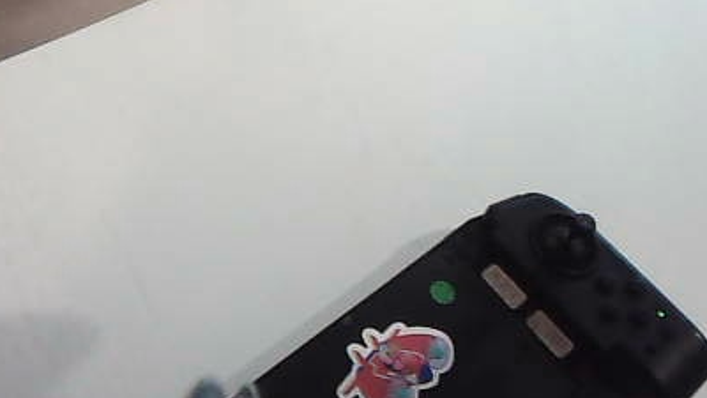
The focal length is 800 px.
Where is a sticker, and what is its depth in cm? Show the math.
Location: (395, 367)
Opposite edges: (348, 358), (438, 381)
Apparent size = sqrt((438 - 348)^2 + (381 - 358)^2) = 93 px
True size: about 3.6 cm
Distance = focal length * true size / apparent size = 800 * 3.6 / 93 = 31.0 cm
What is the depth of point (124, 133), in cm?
36.3
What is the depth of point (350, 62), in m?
0.419
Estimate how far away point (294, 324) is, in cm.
34.0
